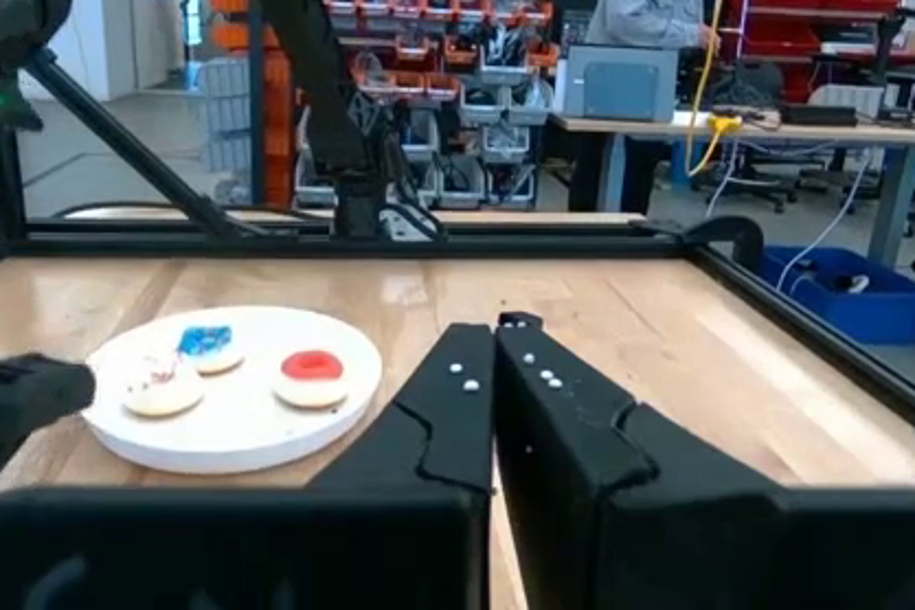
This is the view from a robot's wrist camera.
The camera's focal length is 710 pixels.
To set a sponge in the same half of the image as the part of the white plate located at column 244, row 433, should the robot put it in the left or right half? Answer: Left
To push the white plate located at column 244, row 433 off the nearer of the photo's left and right edges, which side of it do I poke, right or left? Answer: Right
